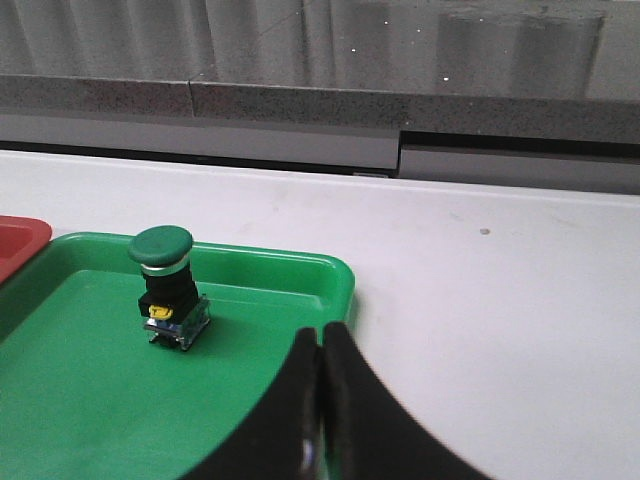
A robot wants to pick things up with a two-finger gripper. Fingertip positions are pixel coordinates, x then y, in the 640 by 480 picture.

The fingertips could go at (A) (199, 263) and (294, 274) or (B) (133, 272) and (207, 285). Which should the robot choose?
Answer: B

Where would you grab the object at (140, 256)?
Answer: [[119, 292], [215, 270]]

